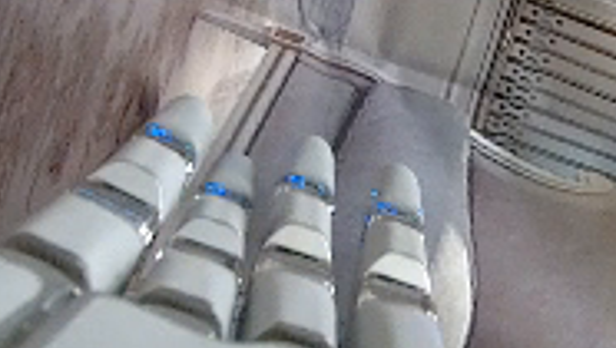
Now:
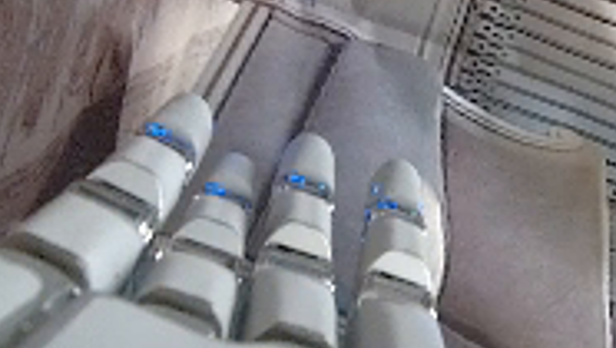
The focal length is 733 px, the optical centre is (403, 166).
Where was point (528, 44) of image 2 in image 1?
[556, 87]
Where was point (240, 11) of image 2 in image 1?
[266, 55]
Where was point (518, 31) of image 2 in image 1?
[546, 74]
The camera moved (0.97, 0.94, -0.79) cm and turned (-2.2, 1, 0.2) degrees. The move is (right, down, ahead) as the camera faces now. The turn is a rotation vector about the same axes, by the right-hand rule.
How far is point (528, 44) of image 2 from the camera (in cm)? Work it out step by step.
Same point in image 1: (556, 87)
Lens distortion: small, but non-square pixels can throw off triangulation
Depth ≈ 53.5 cm
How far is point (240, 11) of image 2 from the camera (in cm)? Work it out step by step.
Same point in image 1: (266, 55)
Lens distortion: small, but non-square pixels can throw off triangulation
Depth ≈ 49.3 cm
